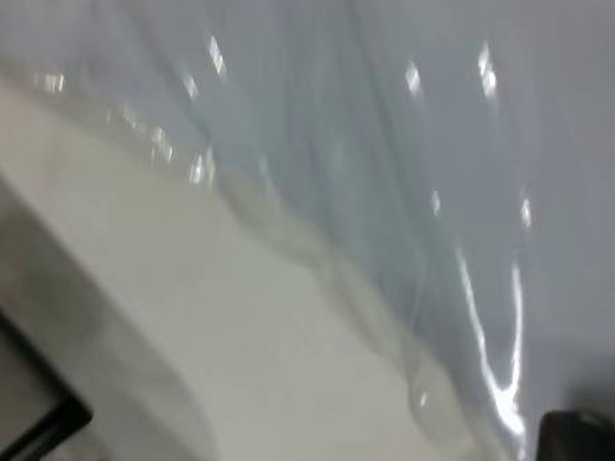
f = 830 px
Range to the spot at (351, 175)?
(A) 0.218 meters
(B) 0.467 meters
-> A
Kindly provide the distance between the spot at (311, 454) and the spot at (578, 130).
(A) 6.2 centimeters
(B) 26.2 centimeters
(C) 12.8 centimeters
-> C
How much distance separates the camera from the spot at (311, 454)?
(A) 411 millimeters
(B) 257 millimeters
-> B
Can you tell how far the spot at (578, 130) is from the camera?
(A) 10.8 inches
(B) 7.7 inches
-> B
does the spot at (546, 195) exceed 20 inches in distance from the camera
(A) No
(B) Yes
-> A
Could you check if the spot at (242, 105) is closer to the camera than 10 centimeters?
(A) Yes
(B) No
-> B
